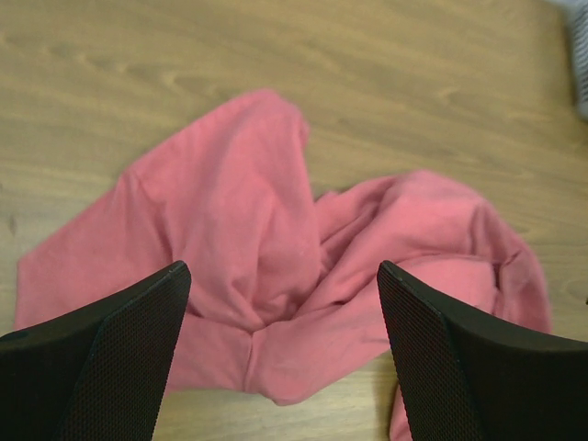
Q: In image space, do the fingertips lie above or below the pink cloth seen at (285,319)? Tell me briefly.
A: The fingertips appear above the pink cloth seen at (285,319) in the photo.
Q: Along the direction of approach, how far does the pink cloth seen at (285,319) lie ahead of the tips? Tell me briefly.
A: 3.0 cm ahead.
